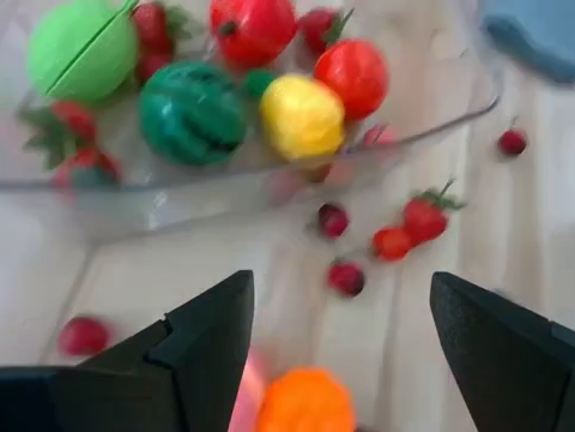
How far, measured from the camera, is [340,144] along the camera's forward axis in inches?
9.81

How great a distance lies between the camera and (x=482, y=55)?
0.356m

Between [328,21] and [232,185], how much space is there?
0.465ft

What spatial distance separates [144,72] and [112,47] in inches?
1.01

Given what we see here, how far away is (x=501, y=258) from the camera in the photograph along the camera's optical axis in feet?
0.941

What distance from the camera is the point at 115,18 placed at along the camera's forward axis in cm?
23.3

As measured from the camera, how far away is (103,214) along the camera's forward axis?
230 mm

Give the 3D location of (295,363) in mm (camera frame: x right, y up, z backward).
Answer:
(5, -88, -231)

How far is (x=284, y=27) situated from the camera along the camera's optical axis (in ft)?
0.833

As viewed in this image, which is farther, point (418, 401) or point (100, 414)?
point (418, 401)

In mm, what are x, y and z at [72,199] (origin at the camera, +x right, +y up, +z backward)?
(-115, 9, -213)

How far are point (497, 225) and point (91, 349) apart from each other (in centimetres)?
28.8

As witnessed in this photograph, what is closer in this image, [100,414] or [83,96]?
[100,414]

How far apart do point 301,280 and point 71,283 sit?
13.1 centimetres

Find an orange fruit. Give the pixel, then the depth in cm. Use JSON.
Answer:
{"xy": [306, 403], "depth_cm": 19.0}

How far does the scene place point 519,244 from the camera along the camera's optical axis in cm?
29.5

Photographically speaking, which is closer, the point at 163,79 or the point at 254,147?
the point at 163,79

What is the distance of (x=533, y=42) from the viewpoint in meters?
0.355
